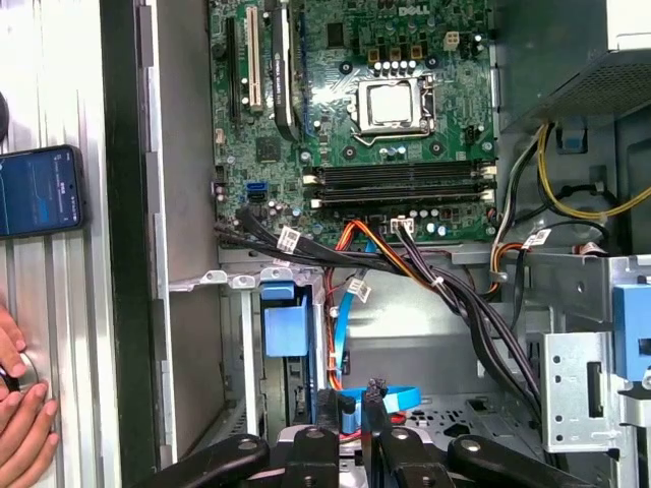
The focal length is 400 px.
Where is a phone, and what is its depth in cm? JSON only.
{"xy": [41, 190], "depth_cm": 37.1}
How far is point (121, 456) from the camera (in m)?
0.203
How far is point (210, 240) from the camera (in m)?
0.341
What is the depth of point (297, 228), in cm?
35.5
